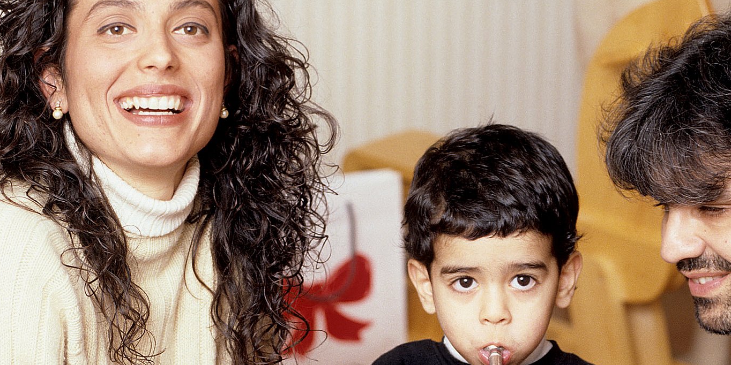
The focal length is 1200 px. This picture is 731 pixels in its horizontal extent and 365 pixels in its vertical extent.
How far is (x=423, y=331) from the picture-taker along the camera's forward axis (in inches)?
98.9

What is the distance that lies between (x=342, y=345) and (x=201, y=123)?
1.16 m

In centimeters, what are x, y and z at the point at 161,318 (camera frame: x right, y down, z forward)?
(-23, 16, 138)

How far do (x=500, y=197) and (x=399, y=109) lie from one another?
186 centimetres

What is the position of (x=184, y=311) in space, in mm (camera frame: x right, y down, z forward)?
(-211, 151, 1409)

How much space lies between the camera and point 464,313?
1.25 m

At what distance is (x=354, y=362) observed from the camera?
2.41 m

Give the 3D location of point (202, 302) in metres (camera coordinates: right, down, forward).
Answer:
(-0.19, 0.14, 1.42)

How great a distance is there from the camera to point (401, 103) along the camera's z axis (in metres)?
3.10

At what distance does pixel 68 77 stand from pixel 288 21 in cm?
164

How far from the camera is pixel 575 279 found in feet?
4.28

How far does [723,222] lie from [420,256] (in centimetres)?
33

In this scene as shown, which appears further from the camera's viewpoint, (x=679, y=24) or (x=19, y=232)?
(x=679, y=24)

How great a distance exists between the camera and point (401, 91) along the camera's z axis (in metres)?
3.10

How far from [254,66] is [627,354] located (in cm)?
135

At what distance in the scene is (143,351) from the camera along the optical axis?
4.45 ft

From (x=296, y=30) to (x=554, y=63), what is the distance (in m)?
0.82

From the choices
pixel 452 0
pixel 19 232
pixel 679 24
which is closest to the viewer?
pixel 19 232

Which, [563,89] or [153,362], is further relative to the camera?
[563,89]

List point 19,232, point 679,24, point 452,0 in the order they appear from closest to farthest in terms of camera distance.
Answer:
point 19,232
point 679,24
point 452,0

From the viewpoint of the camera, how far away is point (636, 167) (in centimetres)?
135

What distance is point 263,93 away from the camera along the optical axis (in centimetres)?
145
